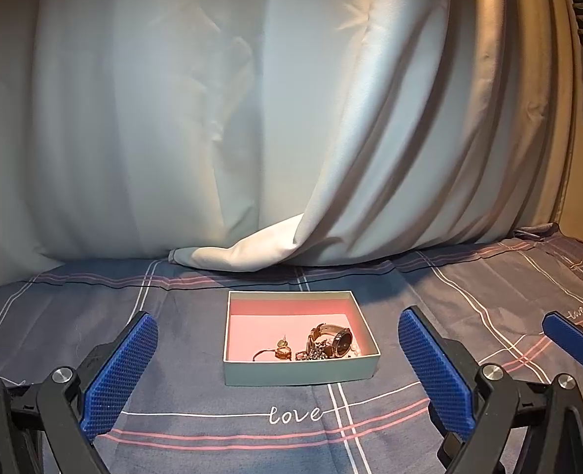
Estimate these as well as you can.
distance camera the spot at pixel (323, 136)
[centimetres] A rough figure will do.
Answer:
45
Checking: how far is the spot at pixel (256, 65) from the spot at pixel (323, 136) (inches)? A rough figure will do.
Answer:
6
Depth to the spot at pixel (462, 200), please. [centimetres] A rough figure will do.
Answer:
59
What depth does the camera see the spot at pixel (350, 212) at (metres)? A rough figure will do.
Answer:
0.49
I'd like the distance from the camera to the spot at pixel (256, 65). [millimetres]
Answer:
399
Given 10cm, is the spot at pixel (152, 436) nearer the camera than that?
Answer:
No.
